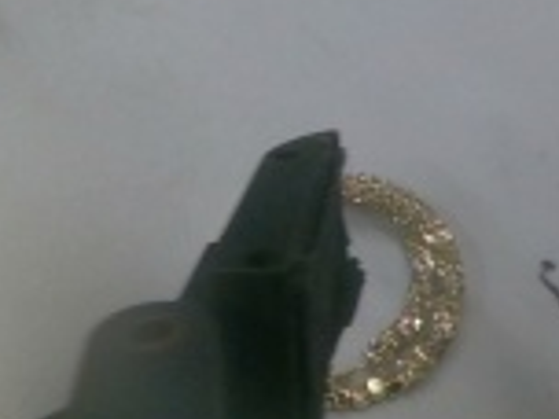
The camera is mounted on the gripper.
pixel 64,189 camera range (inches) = 7
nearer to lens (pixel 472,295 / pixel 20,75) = pixel 472,295
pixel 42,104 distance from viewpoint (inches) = 8
